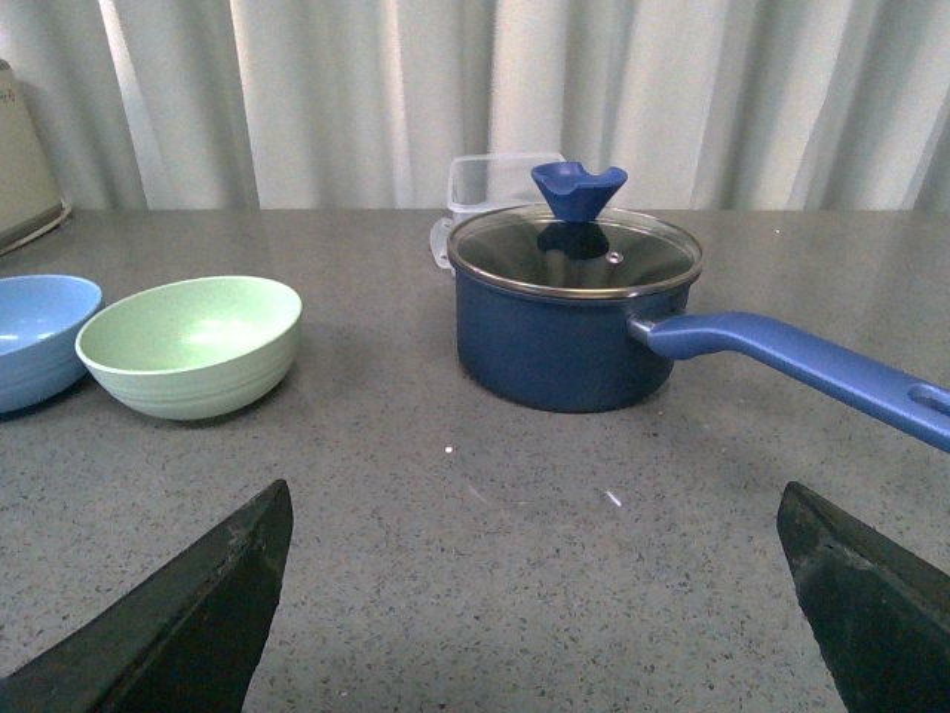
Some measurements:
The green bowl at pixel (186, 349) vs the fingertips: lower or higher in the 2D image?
Higher

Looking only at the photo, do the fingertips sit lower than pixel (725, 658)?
No

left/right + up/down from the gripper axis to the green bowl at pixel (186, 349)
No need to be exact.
220 mm left and 137 mm down

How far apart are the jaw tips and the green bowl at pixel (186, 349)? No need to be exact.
Roughly 397 mm

